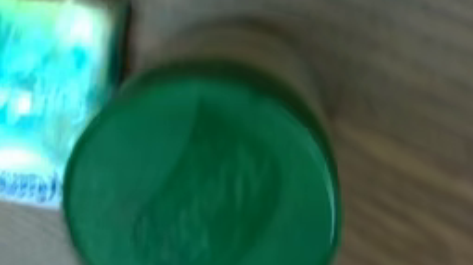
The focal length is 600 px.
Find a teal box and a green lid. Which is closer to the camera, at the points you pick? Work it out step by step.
Teal box: pixel (38, 37), depth ~ 19.2 cm
Green lid: pixel (203, 214), depth ~ 13.8 cm
Comparison: 13.8 < 19.2
Answer: green lid
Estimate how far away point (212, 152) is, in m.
0.134
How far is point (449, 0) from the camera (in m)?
0.197
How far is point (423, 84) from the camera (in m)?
0.205
